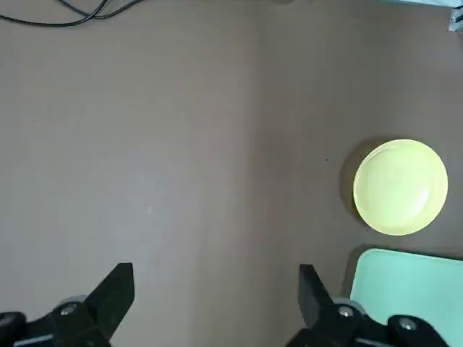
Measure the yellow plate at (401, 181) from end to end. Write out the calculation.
True size ≈ 18.4 cm
Edges: (400, 139), (400, 235)
Size in pixels = 235 - 139 = 96 px
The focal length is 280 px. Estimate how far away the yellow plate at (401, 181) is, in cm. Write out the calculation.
Distance = focal length · true size / size in pixels = 280 · 18.4 / 96 = 53.7 cm
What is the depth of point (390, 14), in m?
0.51
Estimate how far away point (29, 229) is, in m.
0.52
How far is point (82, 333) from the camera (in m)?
0.08
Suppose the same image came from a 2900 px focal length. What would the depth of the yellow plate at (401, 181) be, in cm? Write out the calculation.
Distance = focal length · true size / size in pixels = 2900 · 18.4 / 96 = 555.8 cm
